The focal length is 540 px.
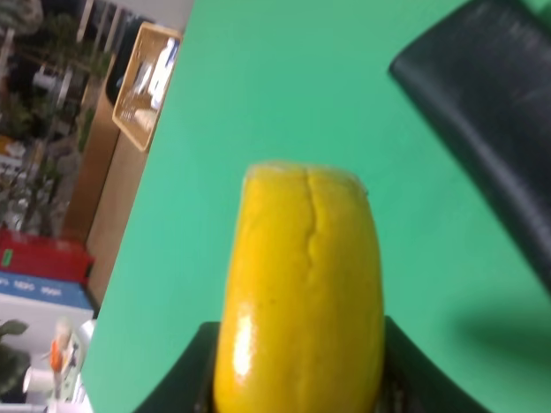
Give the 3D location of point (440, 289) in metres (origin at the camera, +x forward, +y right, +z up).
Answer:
(0.279, 0.085, -0.043)

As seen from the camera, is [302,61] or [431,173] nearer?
[431,173]

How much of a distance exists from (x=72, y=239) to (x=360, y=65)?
388.7cm

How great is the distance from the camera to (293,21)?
1.534ft

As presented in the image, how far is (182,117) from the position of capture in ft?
2.062

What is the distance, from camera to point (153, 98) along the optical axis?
1.464m

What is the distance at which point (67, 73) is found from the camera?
4469 millimetres

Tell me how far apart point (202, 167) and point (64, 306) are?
2.590 metres

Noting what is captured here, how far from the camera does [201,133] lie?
57.3 centimetres

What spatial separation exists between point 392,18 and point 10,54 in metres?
4.607

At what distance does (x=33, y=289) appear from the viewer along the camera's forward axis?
3063mm

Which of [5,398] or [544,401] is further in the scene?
[5,398]

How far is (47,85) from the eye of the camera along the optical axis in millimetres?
4405

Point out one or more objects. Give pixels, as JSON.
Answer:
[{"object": "banana", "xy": [298, 296]}]

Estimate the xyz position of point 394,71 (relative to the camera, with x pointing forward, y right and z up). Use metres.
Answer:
(0.268, 0.059, 0.067)

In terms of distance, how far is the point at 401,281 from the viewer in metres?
0.302

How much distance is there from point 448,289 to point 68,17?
4.827 m

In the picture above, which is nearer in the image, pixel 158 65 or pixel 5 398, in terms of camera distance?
pixel 158 65
